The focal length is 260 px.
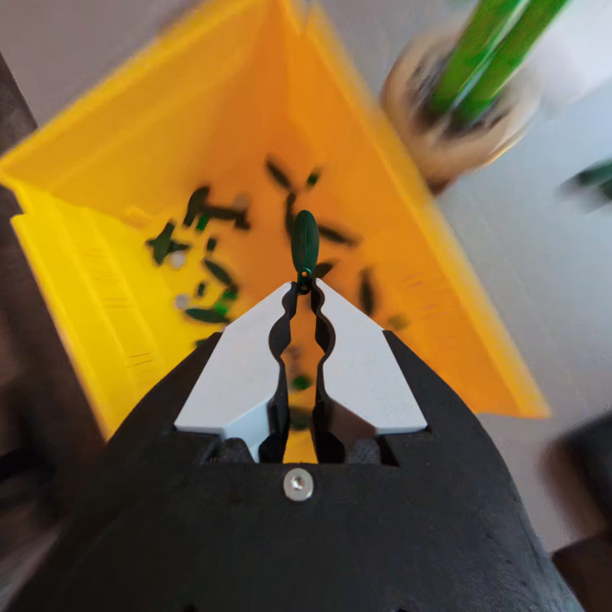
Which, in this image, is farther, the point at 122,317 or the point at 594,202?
the point at 594,202

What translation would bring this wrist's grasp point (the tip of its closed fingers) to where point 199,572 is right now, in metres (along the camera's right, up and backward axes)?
(-0.016, -0.056, 0.113)

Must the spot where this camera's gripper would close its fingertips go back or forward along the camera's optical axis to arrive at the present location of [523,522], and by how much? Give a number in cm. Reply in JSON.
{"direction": "back", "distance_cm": 10.5}

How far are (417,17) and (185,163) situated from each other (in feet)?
0.80

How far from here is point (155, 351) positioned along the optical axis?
0.670 feet

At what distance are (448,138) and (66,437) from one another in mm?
1493

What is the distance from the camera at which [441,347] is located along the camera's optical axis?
179 millimetres

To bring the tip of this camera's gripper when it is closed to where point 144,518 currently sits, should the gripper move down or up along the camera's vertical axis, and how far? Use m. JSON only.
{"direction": "down", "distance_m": 0.052}

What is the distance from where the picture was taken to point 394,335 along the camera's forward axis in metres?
0.09

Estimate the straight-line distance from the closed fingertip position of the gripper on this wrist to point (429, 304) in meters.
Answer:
0.08

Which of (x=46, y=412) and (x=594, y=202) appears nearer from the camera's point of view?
(x=594, y=202)

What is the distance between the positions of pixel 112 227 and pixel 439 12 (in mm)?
347

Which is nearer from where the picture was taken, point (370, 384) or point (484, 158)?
point (370, 384)

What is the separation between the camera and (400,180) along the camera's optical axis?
0.14 m

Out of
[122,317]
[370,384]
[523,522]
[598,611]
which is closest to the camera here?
[523,522]

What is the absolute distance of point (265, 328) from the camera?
97 mm

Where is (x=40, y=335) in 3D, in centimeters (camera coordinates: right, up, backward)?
(-109.0, -12.1, -105.3)

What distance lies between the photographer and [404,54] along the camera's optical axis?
0.18 m

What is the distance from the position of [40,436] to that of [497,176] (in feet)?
5.28

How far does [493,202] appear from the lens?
0.741ft

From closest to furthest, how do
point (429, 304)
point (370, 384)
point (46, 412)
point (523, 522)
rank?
point (523, 522) → point (370, 384) → point (429, 304) → point (46, 412)

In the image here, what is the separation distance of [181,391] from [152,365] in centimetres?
14.9

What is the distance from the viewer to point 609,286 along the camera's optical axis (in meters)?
0.22

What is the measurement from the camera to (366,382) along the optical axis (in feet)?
0.25

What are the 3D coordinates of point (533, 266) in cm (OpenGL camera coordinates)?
(19.8, 3.4, -22.3)

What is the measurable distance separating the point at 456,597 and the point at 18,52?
516 millimetres

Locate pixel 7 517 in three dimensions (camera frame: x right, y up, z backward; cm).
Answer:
(-117.9, -83.5, -101.5)
